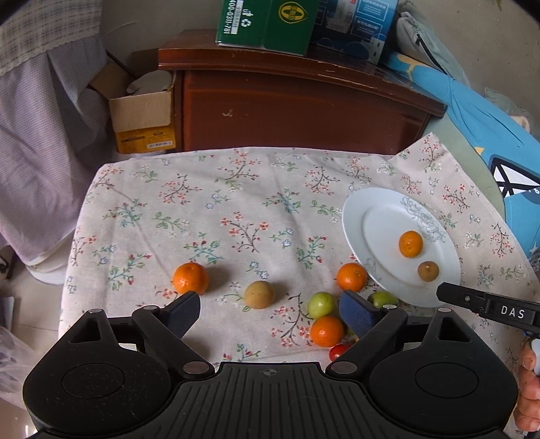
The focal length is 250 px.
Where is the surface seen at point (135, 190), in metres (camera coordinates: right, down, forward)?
(-0.179, -0.041, 0.301)

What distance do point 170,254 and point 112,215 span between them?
0.097 metres

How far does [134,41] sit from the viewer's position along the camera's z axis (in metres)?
0.490

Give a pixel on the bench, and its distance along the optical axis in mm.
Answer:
[236,189], 331 mm

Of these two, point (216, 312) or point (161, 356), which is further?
point (216, 312)

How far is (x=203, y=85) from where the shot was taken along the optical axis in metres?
0.294

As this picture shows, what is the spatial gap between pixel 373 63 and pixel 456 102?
0.224 m

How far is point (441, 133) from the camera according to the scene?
396 mm

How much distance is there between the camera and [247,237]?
0.937ft

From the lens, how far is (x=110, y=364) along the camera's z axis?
0.052 metres

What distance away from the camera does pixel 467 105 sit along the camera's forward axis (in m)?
0.320

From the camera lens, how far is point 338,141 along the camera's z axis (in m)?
0.418

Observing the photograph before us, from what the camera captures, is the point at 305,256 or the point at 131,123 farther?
the point at 131,123

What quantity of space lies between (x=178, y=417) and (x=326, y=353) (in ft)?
0.648

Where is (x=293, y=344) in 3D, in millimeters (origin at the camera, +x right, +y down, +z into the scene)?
(21, 113, 210)

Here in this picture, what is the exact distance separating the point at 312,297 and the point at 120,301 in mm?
184

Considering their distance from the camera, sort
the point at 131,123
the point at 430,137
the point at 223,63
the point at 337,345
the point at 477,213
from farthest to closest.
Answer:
1. the point at 131,123
2. the point at 430,137
3. the point at 477,213
4. the point at 223,63
5. the point at 337,345

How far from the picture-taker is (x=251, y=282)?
0.247 metres
